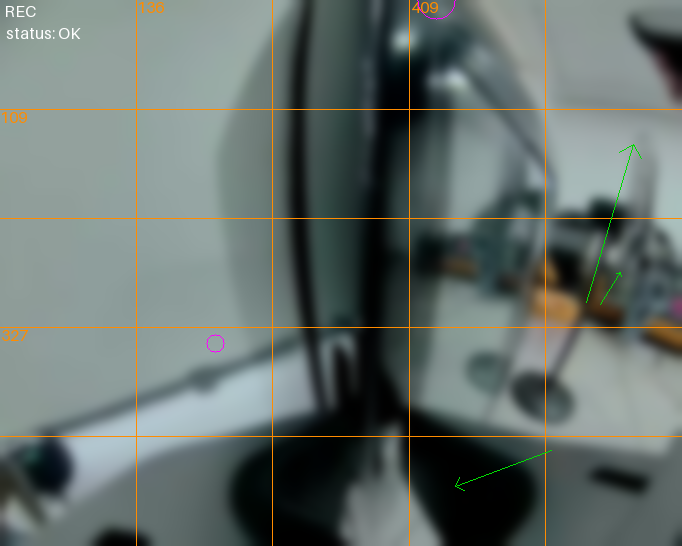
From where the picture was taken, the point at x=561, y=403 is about 67.9 cm away.
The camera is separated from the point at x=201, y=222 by 55.2 cm.
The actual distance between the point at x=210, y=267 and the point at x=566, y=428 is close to 167.7 cm.
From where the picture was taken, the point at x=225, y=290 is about 65.7 cm away.
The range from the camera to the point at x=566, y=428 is 57.4 cm.
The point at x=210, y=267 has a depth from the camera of 60.9 cm.
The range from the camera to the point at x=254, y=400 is 63.9 cm.
